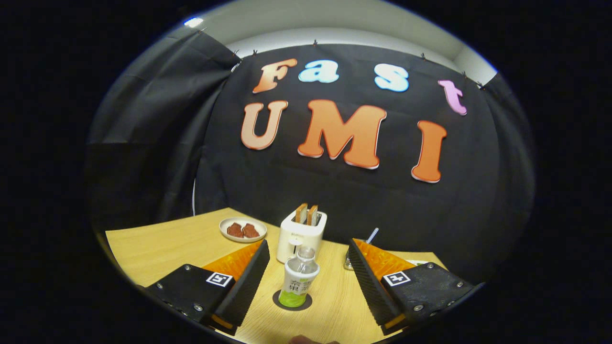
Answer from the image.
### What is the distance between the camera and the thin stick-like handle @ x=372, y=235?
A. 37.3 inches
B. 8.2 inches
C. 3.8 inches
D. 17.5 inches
D. 17.5 inches

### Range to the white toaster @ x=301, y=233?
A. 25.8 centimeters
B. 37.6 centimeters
B. 37.6 centimeters

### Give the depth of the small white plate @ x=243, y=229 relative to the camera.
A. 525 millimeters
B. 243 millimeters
A. 525 millimeters

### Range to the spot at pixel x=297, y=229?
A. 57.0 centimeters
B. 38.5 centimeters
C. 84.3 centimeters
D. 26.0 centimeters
B. 38.5 centimeters

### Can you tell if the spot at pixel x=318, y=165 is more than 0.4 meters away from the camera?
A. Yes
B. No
A. Yes

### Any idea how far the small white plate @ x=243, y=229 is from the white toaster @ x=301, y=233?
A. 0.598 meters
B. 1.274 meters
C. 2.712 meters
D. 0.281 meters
D. 0.281 meters

